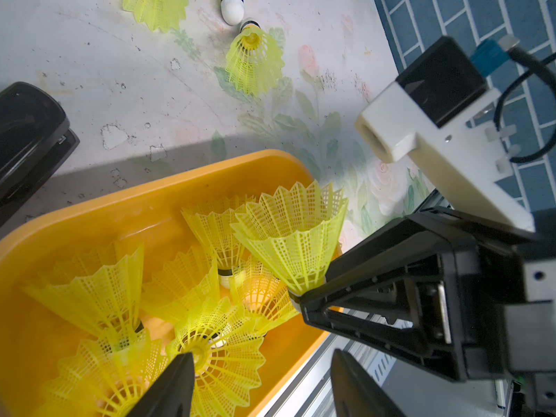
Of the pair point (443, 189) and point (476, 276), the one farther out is point (443, 189).
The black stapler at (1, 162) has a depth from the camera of 12 centimeters.
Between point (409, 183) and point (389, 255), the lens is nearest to point (389, 255).
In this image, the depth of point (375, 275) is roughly 13 centimeters.
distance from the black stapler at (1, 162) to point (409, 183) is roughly 59 centimeters
